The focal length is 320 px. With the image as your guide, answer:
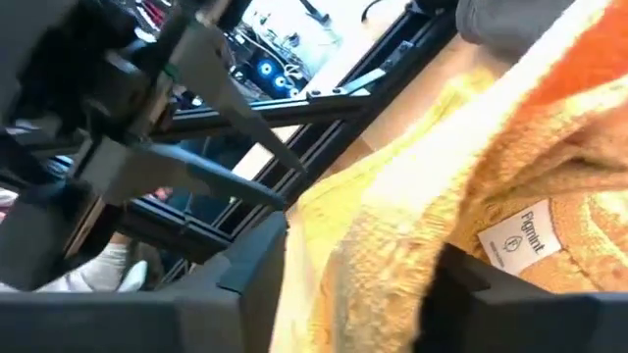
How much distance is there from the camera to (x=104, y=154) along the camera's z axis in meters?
0.14

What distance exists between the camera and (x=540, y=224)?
158mm

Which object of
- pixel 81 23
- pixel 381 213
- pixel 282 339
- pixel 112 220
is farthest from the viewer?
pixel 282 339

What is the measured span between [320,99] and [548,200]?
191mm

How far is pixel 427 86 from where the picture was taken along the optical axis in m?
0.29

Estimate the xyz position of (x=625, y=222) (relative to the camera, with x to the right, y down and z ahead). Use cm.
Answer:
(13.7, 1.9, 13.8)

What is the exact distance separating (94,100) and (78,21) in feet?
0.10

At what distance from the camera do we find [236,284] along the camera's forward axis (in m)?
0.06

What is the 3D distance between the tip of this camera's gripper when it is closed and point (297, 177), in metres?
0.23

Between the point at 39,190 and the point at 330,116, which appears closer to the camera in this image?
the point at 39,190

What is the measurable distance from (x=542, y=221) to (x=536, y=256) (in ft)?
0.06

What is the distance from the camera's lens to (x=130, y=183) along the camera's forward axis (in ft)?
0.46

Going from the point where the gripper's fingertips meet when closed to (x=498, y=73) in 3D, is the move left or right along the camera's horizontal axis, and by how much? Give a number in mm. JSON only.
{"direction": "right", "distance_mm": 130}

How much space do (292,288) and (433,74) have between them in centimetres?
23.4

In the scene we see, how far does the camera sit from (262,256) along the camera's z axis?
0.07m

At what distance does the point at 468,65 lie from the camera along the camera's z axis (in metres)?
0.26

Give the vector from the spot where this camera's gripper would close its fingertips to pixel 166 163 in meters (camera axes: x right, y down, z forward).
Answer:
(-0.078, -0.025, 0.035)

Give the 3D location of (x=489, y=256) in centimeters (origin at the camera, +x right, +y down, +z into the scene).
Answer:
(9.3, 4.2, 16.8)

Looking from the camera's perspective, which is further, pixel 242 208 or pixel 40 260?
pixel 242 208

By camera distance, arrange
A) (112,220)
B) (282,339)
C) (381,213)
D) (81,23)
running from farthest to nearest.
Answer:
1. (282,339)
2. (112,220)
3. (81,23)
4. (381,213)

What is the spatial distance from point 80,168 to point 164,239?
0.561 feet

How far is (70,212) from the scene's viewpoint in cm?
14.4

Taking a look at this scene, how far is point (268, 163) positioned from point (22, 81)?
0.25 meters

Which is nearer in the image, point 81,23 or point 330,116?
point 81,23

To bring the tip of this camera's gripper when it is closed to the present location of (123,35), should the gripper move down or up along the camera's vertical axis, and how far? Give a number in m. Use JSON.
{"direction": "up", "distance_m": 0.079}

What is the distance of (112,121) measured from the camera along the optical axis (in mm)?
139

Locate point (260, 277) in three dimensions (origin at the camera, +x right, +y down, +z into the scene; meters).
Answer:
(-0.012, 0.022, 0.071)
